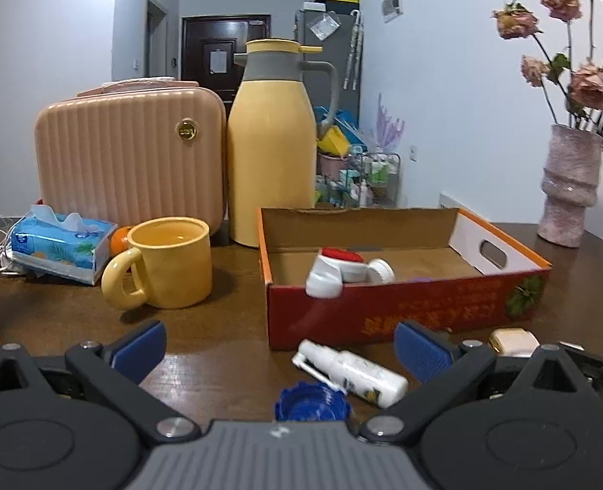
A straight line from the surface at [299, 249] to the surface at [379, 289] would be 23.7 centimeters long.
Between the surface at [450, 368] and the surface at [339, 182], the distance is 258.3 centimeters.
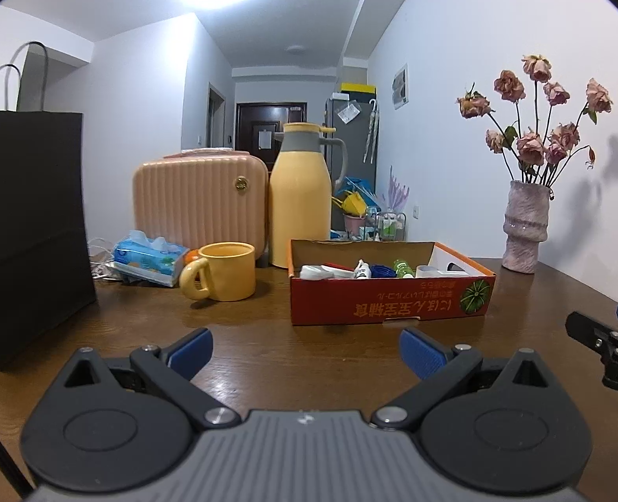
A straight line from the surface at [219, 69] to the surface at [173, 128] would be 163.8 centimeters long.
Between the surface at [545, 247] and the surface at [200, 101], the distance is 344.0 centimeters.
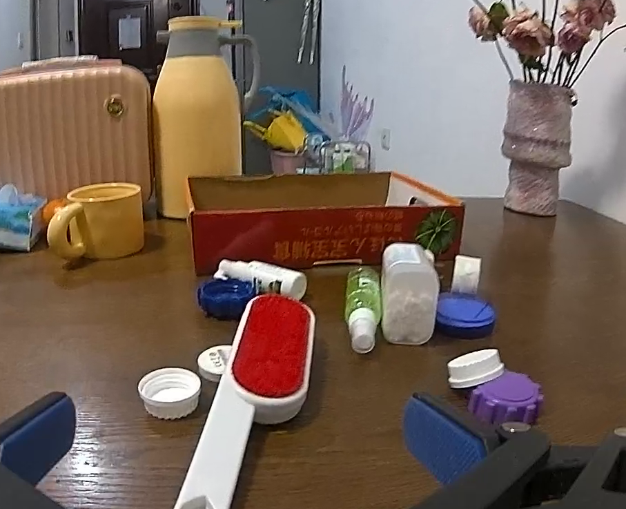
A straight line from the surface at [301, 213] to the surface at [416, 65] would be 153.6 centimeters long.
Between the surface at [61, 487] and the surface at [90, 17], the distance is 512.4 centimeters.
